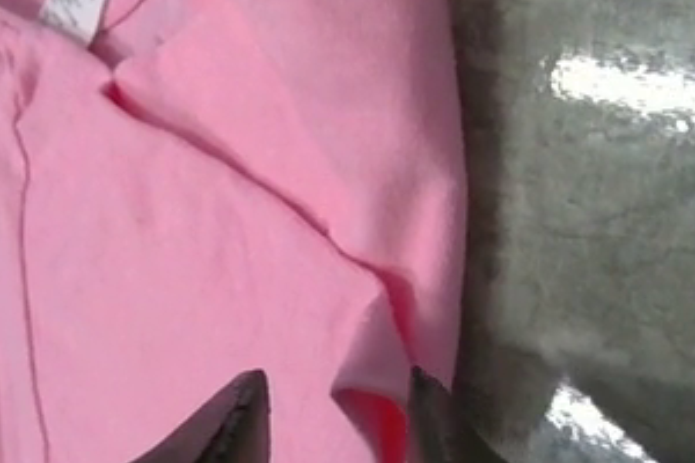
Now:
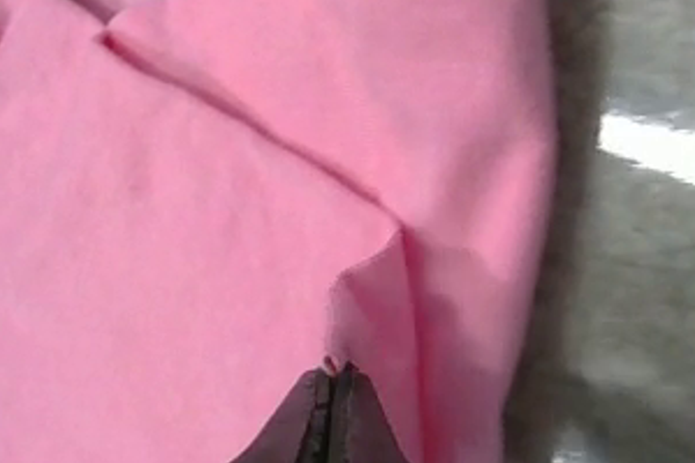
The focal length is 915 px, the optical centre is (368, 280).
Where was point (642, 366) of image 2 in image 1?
[588, 335]
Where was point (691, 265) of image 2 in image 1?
[622, 231]
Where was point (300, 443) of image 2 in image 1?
on the gripper
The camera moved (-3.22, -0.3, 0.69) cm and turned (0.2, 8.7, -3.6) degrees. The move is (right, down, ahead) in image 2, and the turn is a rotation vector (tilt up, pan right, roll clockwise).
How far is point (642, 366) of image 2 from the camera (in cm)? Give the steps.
In image 1: (588, 335)
Lens distortion: small
Without the rotation = (588, 335) rotated by (-0.2, -8.7, 3.6) degrees = (441, 346)
Parallax in x = 441 − 642 = -201 px
Pixels from centre = 441 − 368 = 73 px
Depth = (focal length × move right − pixels from centre × move ahead) / parallax = (915 × (-3.22) − 73 × 0.69) / (-201) = (-2946.3 − 50.37) / (-201) = -2996.67 / (-201) = 14.9 cm
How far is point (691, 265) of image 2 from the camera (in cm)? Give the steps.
In image 1: (622, 231)
Lens distortion: small
Without the rotation = (622, 231) rotated by (-0.2, -8.7, 3.6) degrees = (480, 247)
Parallax in x = 480 − 691 = -211 px
Pixels from centre = 480 − 368 = 112 px
Depth = (focal length × move right − pixels from centre × move ahead) / parallax = (915 × (-3.22) − 112 × 0.69) / (-211) = (-2946.3 − 77.28) / (-211) = -3023.58 / (-211) = 14.3 cm
